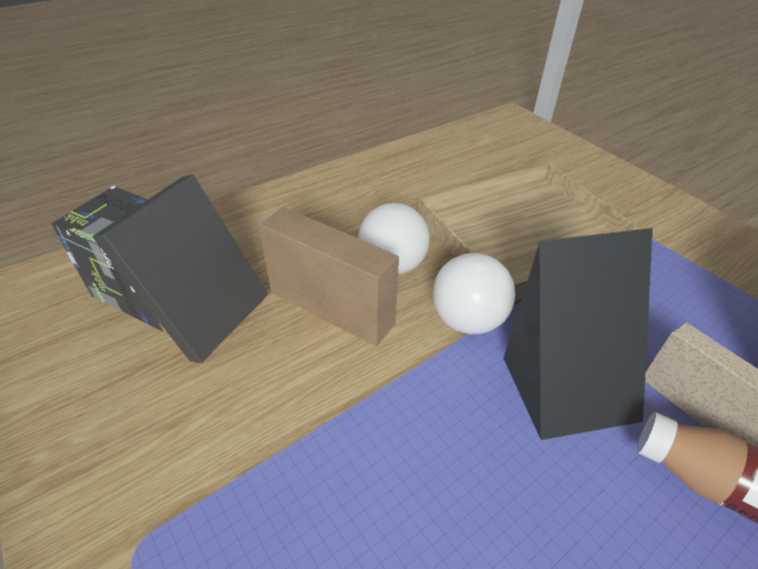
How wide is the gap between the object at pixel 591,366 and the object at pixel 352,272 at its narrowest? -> ~9.5 centimetres
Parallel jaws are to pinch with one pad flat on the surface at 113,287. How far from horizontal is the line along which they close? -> ~0°
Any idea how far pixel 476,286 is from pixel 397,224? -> ~9.6 centimetres
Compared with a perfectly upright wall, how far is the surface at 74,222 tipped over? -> ~90°
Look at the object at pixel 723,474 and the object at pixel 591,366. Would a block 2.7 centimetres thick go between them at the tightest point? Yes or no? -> no
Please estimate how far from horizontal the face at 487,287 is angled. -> ~37°
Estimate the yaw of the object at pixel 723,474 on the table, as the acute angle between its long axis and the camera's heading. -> ~59°
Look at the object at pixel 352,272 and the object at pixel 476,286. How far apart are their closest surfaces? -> ~3.0 centimetres
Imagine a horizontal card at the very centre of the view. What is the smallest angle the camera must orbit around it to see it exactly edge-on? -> ~44°
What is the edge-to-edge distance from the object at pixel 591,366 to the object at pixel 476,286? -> ~1.4 centimetres
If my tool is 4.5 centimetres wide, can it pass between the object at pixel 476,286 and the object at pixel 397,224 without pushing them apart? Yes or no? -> no
